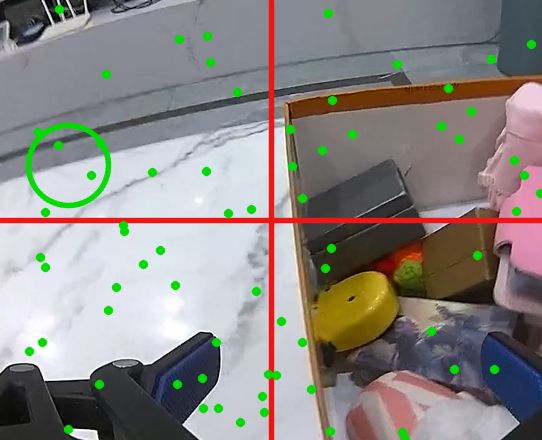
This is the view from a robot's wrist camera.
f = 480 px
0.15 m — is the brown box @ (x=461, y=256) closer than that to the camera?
no
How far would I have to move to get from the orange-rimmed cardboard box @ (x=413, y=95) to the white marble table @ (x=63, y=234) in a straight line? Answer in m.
0.354 m
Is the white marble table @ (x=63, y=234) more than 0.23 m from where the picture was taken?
yes
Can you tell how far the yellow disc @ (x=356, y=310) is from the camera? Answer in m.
0.271 m
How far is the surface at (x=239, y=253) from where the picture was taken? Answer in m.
0.386 m
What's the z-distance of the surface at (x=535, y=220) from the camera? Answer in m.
0.218 m
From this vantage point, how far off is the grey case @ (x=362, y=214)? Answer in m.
0.290 m
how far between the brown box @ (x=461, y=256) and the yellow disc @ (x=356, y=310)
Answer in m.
0.069 m
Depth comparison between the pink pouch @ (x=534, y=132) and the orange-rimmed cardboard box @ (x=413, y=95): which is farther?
the orange-rimmed cardboard box
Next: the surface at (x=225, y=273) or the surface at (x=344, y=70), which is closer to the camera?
the surface at (x=225, y=273)
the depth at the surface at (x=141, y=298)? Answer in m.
0.368 m
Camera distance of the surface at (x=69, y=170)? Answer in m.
0.543 m
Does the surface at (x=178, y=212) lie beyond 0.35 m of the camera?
yes
